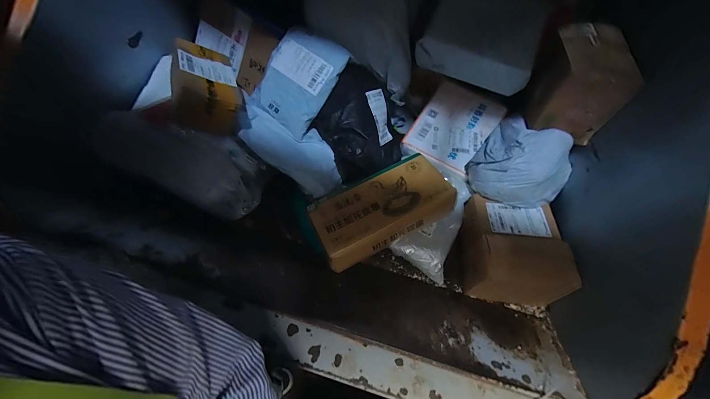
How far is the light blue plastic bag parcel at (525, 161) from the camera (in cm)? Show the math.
Opposite edges: (478, 149), (568, 180)
Real size ≈ 20.8 cm
Apparent size = √((568 - 478)² + (180 - 149)²) = 95 px
Focal length ≈ 300 px
Distance = focal length × real size / apparent size = 300 × 20.8 / 95 = 65.7 cm
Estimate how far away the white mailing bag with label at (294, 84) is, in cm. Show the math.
Opposite edges: (332, 41), (283, 126)
Real size ≈ 22.4 cm
Apparent size = √((332 - 283)² + (126 - 41)²) = 98 px
Distance = focal length × real size / apparent size = 300 × 22.4 / 98 = 68.6 cm
